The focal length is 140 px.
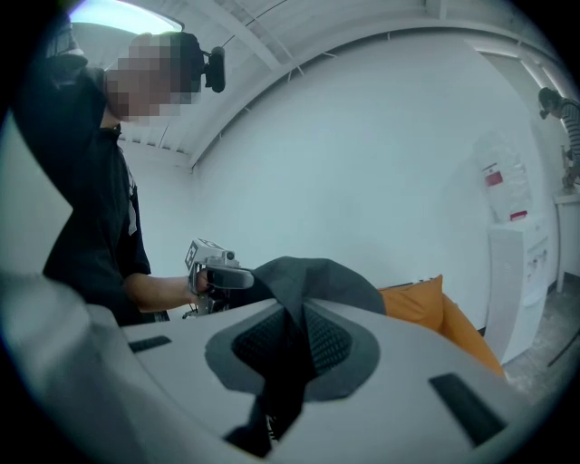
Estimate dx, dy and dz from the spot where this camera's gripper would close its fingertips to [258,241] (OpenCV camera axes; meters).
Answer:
(-0.304, 0.048, 1.106)

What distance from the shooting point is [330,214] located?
2.914ft

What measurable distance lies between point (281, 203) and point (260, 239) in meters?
0.377

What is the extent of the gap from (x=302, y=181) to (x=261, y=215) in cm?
46.4

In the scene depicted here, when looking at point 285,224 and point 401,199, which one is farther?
point 285,224

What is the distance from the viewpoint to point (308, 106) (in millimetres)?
926

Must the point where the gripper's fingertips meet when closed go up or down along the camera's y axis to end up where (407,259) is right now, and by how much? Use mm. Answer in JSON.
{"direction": "down", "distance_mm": 117}

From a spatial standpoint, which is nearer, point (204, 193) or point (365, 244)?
point (365, 244)

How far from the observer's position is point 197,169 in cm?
184.0

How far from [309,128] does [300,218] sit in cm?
73.4

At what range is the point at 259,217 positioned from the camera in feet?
3.935

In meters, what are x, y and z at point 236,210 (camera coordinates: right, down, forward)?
(-0.586, -0.205, 1.363)

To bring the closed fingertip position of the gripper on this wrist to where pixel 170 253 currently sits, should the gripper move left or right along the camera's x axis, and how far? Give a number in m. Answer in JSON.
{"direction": "left", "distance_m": 1.540}

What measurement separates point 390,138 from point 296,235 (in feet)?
3.022

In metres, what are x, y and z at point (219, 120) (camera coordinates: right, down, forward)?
(-0.889, -1.328, 1.280)

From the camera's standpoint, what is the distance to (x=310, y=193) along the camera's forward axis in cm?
95.5

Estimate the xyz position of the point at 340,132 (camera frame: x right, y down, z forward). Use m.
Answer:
(0.334, -0.691, 0.820)

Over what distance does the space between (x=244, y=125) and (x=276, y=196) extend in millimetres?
1069

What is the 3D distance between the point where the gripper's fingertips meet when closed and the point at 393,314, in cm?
75.0

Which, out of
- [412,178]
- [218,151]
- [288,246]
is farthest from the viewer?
[218,151]

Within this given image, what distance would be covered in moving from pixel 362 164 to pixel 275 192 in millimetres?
679

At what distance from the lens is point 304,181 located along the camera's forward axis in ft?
3.190

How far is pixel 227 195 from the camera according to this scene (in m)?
1.454

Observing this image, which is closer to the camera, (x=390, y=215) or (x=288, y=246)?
(x=390, y=215)

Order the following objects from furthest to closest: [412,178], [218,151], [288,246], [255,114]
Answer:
1. [218,151]
2. [255,114]
3. [288,246]
4. [412,178]

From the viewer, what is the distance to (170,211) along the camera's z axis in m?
1.502

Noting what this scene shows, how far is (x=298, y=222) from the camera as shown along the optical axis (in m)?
1.007
